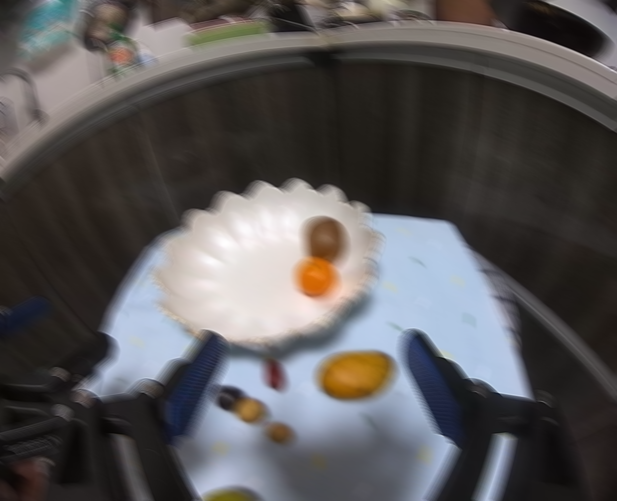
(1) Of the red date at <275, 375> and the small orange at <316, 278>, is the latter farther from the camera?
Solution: Yes
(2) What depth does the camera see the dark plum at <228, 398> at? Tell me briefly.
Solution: It's roughly 21.2 cm from the lens.
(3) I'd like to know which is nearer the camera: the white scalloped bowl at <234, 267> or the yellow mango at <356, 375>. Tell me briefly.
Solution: Closer: the yellow mango
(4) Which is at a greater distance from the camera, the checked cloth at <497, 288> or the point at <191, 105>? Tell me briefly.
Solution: the point at <191, 105>
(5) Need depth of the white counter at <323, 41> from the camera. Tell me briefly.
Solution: It's 45.1 cm away.
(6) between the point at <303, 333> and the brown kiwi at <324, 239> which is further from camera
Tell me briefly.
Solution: The brown kiwi at <324, 239>, I'd say.
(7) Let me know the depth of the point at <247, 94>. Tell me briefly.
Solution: The depth is 47.4 cm.
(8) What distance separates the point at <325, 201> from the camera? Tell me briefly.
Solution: Roughly 38.6 cm from the viewpoint.
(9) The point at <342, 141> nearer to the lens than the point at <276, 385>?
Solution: No
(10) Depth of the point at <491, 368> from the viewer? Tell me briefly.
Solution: The camera is 20.9 cm from the point at <491, 368>.
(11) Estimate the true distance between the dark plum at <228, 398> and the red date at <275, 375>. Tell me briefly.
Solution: 5.3 cm or so.
